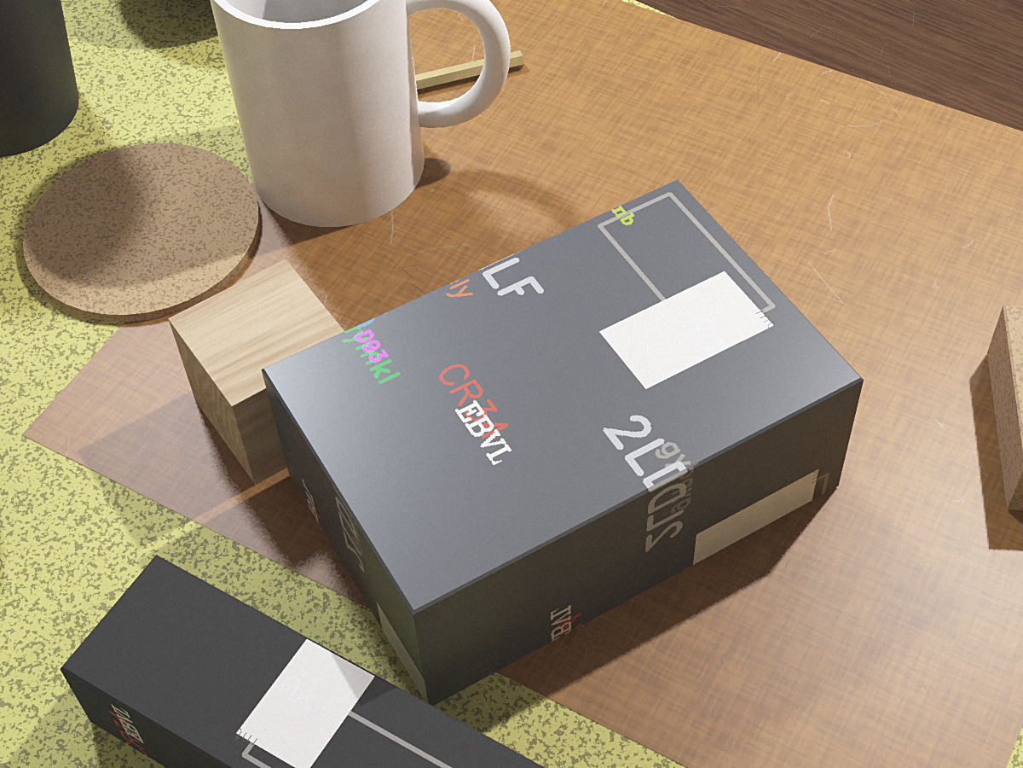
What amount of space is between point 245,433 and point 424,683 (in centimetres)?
10.5

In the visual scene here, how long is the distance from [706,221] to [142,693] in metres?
0.234

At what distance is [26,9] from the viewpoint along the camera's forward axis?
58.3cm

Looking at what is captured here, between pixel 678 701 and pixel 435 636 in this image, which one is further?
pixel 678 701

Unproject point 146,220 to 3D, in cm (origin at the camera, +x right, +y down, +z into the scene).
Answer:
(-14.2, -6.4, 60.0)

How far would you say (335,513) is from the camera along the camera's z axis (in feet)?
1.553

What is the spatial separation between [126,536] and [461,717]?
13.3cm

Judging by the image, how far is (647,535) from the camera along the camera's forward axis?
0.469 metres

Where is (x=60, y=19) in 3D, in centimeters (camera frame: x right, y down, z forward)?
(-17.9, -14.5, 61.2)

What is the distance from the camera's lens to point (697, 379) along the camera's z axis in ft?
1.552

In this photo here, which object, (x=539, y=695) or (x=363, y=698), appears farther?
(x=539, y=695)

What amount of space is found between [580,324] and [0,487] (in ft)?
0.689

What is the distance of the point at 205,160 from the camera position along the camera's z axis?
620 millimetres

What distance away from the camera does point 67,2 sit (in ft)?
2.266

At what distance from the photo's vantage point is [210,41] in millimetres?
671

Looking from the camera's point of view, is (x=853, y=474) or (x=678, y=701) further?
(x=853, y=474)

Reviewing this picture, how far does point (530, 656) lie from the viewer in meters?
0.484
